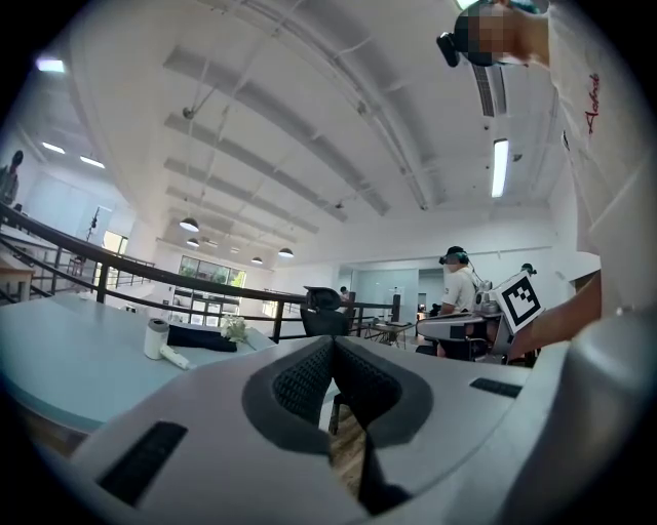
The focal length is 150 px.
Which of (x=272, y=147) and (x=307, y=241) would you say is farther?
(x=307, y=241)

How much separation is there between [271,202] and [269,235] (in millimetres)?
1935

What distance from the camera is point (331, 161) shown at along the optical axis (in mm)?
2783

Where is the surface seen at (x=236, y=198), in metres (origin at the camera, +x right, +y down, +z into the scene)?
(-2.863, -1.836, 4.079)

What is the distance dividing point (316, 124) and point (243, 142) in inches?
65.49

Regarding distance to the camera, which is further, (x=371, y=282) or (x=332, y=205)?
(x=371, y=282)

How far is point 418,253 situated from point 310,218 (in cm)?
366.6

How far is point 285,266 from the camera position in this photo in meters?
6.670

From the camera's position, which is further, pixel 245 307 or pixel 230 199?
pixel 245 307

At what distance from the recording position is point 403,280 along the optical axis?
4.787 m

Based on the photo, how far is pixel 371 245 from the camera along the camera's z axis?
438.7 cm

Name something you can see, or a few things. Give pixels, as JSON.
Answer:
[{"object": "hair dryer", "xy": [161, 342]}]

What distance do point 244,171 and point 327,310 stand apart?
4155mm

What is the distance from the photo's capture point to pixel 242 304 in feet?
19.390

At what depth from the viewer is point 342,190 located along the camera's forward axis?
150.82 inches

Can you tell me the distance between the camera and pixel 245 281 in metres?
5.666

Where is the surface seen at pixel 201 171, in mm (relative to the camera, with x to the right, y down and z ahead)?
(-3533, -2385, 3148)

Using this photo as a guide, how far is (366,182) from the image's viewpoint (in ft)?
11.014
